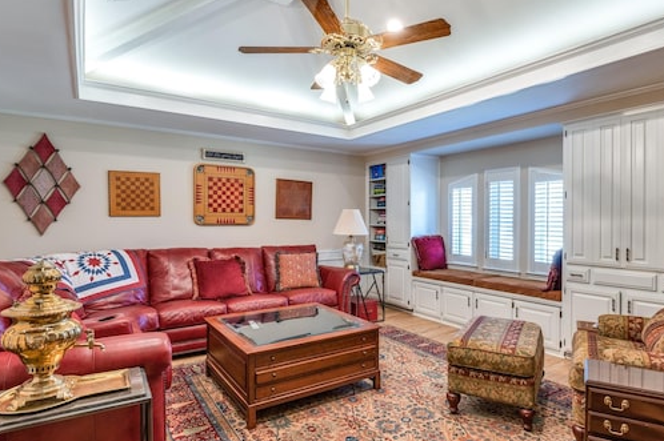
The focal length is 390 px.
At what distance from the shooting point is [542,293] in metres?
3.70

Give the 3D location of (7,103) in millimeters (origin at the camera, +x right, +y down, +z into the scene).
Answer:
(-2902, -1049, 3803)

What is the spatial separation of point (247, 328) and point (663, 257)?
3.35 m

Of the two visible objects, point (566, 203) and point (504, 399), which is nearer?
point (504, 399)

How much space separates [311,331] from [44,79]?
277cm

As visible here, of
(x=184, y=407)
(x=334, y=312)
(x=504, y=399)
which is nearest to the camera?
(x=504, y=399)

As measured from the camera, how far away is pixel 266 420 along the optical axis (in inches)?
99.5

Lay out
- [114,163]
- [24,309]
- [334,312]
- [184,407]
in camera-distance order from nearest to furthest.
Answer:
[24,309]
[184,407]
[334,312]
[114,163]

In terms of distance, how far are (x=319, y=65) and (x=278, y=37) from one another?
0.66 meters

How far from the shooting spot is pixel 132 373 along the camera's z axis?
181 centimetres

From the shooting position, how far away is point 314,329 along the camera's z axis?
2939mm

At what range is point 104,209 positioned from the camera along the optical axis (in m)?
4.48

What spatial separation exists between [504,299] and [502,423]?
194 centimetres

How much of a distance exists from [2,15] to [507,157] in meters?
4.72

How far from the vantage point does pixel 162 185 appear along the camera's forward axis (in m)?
4.77

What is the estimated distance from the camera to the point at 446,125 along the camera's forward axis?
14.3 ft

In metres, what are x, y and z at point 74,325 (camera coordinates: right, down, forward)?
(-1.02, 0.42, 1.63)

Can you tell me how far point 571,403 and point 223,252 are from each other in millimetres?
3744

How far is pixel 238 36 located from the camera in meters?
3.25

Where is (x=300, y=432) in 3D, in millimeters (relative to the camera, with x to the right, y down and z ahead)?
(-184, 1300, 2359)

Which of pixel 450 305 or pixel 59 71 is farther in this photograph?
pixel 450 305

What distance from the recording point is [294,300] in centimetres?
430
